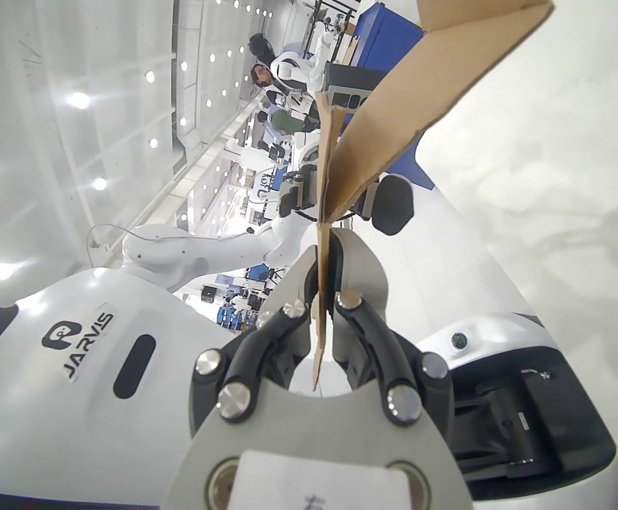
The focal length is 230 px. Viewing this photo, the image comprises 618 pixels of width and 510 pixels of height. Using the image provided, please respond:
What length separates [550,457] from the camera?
47.7 centimetres

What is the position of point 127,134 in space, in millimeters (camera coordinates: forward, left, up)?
(3681, 3328, 1896)

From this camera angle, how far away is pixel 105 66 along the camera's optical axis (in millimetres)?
2965

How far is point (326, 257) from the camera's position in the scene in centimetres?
11.1

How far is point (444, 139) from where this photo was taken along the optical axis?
0.509 m

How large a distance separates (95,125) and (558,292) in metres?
4.962

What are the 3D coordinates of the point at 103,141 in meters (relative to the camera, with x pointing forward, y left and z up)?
(3.288, 3.395, 1.615)

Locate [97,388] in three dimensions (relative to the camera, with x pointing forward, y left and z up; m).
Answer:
(0.195, 0.212, -0.135)

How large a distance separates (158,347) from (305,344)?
0.269m

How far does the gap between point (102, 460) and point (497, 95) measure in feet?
2.380

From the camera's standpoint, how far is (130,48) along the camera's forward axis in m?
3.251

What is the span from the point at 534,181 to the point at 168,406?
53.3 centimetres

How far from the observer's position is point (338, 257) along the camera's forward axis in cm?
10.8

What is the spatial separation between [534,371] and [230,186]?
644.3 cm

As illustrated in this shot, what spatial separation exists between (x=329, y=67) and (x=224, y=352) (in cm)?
25.5

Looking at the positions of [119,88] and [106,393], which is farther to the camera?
[119,88]

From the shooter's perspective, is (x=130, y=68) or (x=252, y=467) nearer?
(x=252, y=467)

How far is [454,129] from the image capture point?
0.488 m

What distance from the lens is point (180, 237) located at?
1.448ft

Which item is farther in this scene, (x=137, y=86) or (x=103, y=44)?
(x=137, y=86)

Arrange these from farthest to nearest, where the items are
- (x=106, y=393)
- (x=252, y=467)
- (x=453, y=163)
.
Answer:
(x=453, y=163) → (x=106, y=393) → (x=252, y=467)

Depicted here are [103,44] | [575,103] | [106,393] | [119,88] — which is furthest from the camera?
[119,88]

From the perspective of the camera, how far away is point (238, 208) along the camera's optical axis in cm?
606.4
